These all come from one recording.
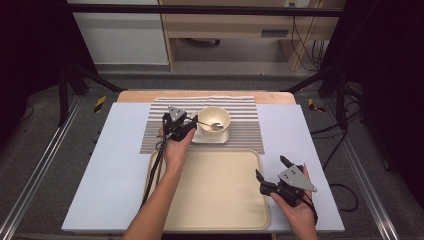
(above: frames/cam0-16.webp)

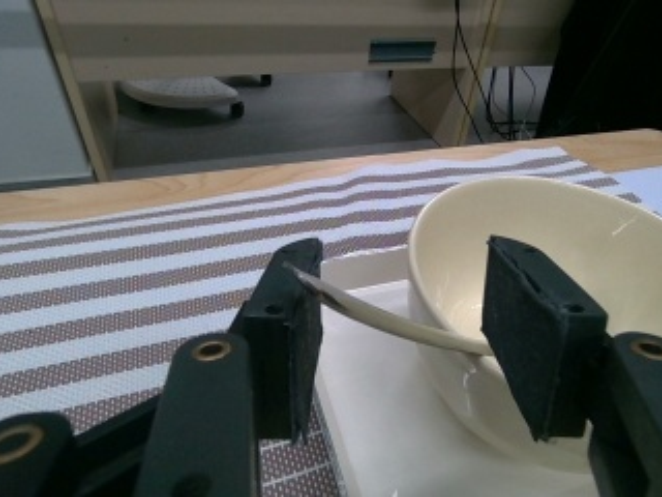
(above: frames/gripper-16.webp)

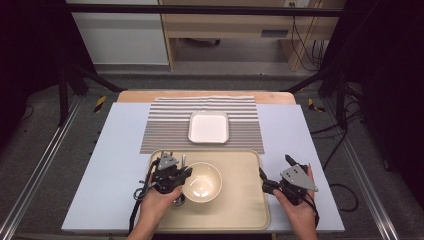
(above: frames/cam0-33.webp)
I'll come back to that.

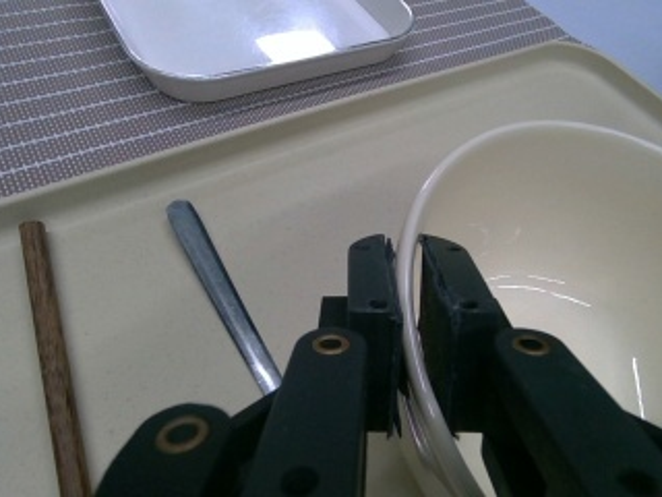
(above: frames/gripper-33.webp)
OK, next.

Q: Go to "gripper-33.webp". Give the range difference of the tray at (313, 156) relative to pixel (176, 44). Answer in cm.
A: Roughly -3.0cm.
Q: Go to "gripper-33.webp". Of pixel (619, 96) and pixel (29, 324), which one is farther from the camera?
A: Pixel (619, 96) is the farther one.
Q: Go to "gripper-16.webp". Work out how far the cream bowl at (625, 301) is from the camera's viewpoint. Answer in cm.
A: Maybe 18.7cm.
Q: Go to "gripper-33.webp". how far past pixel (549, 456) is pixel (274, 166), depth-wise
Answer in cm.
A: By about 14.1cm.
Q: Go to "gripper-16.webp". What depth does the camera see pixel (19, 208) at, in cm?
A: Around 30.3cm.
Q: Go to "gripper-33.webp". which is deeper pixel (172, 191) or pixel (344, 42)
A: Pixel (344, 42) is farther.
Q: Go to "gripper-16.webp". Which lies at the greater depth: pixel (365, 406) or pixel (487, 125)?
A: Farther: pixel (487, 125)
